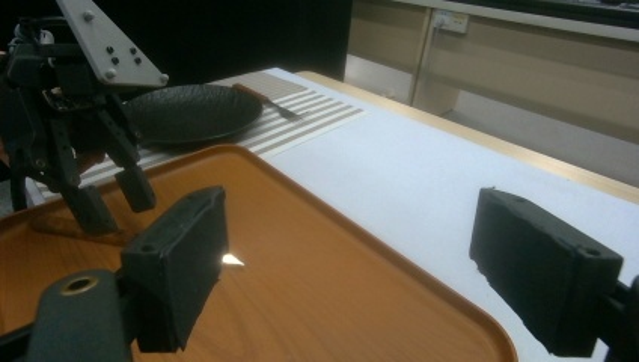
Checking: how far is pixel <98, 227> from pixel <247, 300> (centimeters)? Approximately 12.4 cm.
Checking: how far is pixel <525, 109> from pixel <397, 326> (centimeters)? Approximately 116.4 cm.
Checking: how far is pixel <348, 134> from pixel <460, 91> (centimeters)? Approximately 94.8 cm.
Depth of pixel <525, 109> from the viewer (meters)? Pixel <525, 109> sits about 1.134 m away.
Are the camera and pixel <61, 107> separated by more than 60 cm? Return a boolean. false
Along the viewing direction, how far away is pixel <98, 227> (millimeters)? Its depth is about 241 mm.
